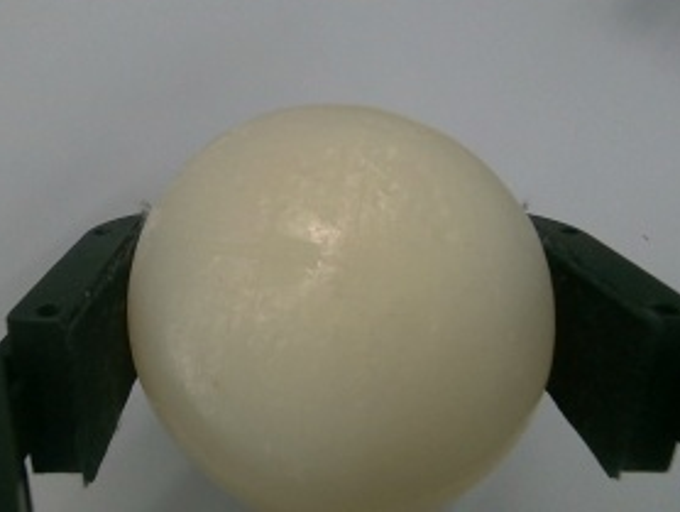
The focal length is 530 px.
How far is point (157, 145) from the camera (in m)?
0.17
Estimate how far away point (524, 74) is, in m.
0.18
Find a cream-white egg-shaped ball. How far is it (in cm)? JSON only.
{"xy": [343, 309], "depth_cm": 6.9}
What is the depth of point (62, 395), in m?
0.07
